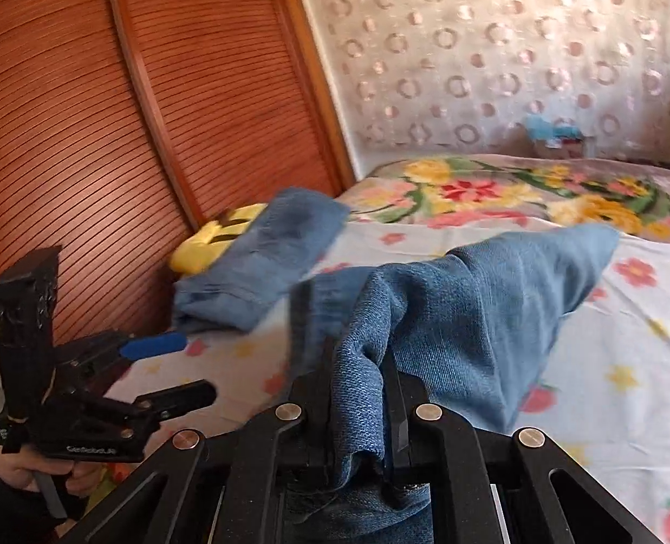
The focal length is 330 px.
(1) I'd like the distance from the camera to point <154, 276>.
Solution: Roughly 85.7 cm.
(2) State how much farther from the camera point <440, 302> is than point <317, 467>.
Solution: By about 8.0 cm.
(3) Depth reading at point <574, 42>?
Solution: 111.9 cm or so.
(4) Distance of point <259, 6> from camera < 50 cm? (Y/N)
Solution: N
